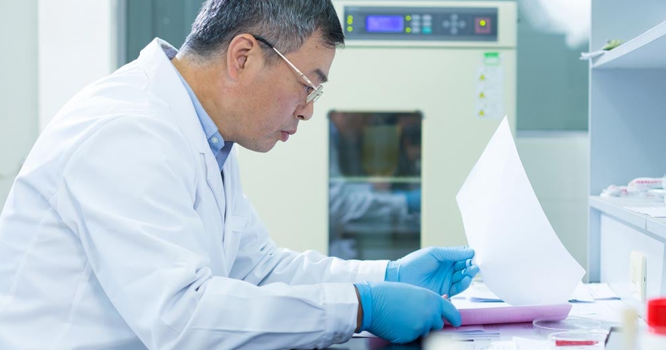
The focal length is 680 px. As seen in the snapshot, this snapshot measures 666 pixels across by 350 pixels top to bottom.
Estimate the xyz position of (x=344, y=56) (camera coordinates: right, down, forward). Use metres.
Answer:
(0.04, -0.39, 2.22)

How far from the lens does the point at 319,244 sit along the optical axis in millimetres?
2238

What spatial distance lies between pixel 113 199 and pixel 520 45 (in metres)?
2.14

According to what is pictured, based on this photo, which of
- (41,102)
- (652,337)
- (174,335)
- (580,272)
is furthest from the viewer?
(41,102)

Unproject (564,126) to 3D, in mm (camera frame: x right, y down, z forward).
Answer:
(924, -195, 2721)

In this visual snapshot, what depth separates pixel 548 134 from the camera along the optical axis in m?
2.72

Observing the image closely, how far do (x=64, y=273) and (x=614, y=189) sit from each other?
1.09m

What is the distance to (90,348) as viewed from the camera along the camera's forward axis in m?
1.01

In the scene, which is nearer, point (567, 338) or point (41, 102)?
point (567, 338)

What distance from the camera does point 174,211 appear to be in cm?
97

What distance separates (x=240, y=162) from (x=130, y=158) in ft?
4.11

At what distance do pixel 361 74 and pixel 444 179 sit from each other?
17.2 inches

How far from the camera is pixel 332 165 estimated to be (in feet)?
7.57

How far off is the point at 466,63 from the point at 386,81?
0.27 meters

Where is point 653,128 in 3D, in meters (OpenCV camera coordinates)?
(0.70, -0.10, 1.48)

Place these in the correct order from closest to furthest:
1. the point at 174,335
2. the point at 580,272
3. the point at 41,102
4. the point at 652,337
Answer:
1. the point at 652,337
2. the point at 174,335
3. the point at 580,272
4. the point at 41,102

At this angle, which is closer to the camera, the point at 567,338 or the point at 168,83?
the point at 567,338

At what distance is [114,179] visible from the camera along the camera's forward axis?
0.96 m

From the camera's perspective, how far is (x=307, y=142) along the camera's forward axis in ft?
7.32

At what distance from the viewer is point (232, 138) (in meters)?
1.31

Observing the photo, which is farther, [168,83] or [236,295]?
[168,83]

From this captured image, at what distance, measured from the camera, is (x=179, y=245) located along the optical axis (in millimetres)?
950

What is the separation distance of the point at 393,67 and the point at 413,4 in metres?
0.22
